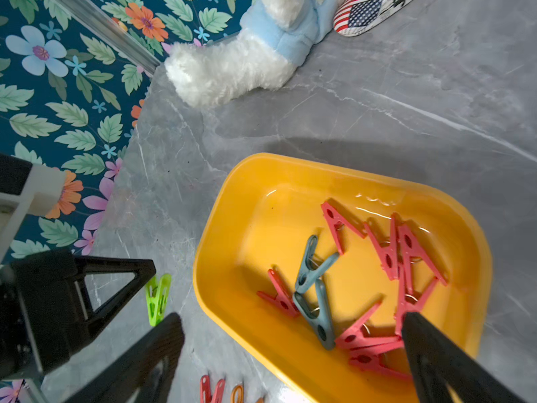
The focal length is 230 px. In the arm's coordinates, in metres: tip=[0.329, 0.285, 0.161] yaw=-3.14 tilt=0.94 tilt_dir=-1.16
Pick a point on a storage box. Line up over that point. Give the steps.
Storage box: at (233, 216)
Going straight down, the gripper lands at: (362, 307)
Gap right in the picture ≈ -0.134 m
Gap up in the picture ≈ 0.091 m
Picture right, in the arm's axes = (cos(yaw), sin(yaw)) = (cos(-3.14), sin(-3.14)) = (-1.000, -0.002)
Picture up, in the arm's axes = (-sin(yaw), cos(yaw)) = (0.002, -1.000)
Move = gap right × picture right + gap up × picture up = -0.134 × (-1.000, -0.002) + 0.091 × (0.002, -1.000) = (0.134, -0.091) m
Goal = tip + move = (0.329, 0.285) + (0.134, -0.091) = (0.463, 0.194) m
Length of the move = √(0.134² + (-0.091)²) = 0.162 m
Already lined up (within 0.02 m)? 0.162 ≥ 0.02, so no
